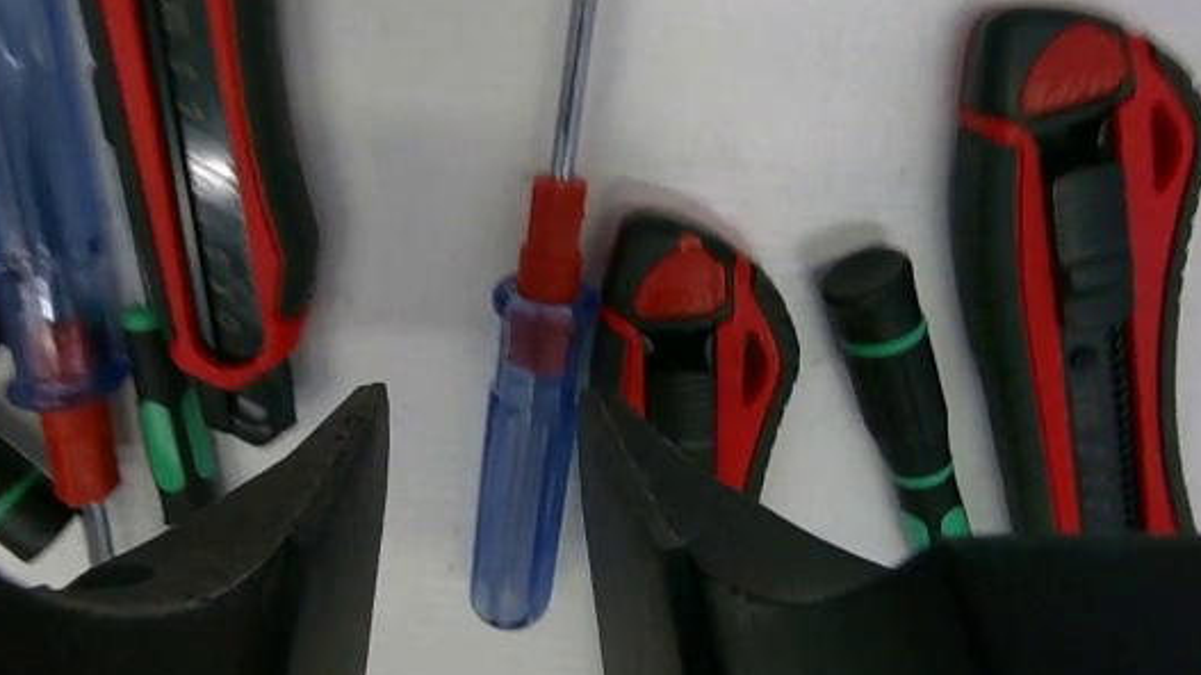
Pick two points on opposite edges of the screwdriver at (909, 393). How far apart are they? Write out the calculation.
Actual size ≈ 1.6 cm
Endpoints: (859, 408), (940, 385)
Apparent size = √((940 − 859)² + (408 − 385)²) = 84 px
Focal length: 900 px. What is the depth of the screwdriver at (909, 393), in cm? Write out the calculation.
Distance from the camera = focal length × actual size / apparent size = 900 × 1.6 / 84 = 17.1 cm
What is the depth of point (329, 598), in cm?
9.3
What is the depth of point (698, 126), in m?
0.17
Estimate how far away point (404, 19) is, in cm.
16.5
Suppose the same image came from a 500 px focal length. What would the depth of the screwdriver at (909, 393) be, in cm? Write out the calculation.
Distance from the camera = focal length × actual size / apparent size = 500 × 1.6 / 84 = 9.5 cm
